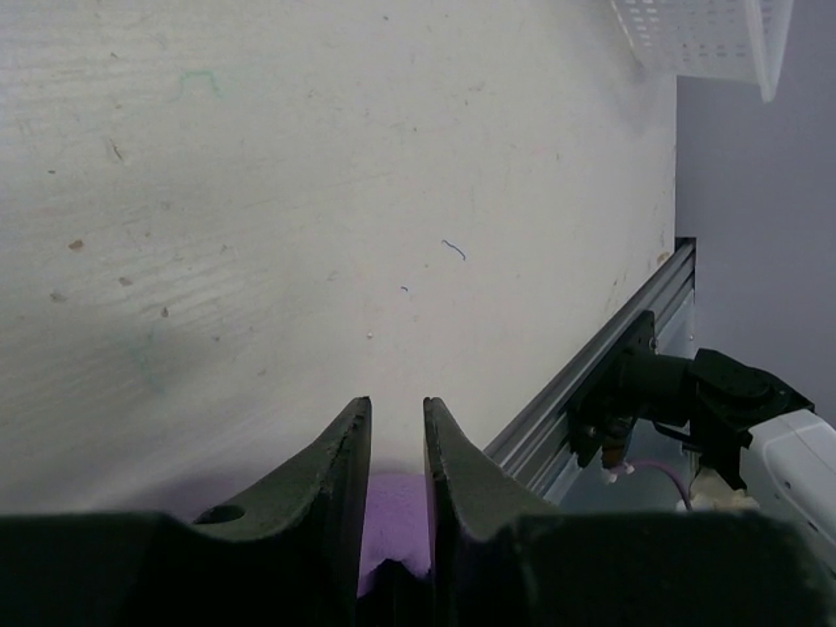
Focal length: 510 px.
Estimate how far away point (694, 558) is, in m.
0.03
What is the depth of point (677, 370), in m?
0.44
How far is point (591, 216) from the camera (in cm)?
42.0
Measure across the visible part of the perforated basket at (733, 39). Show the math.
True size ~ 12.2 cm
Opposite edges: (634, 50), (783, 50)
Size in the image = 783 - 634 = 149 px
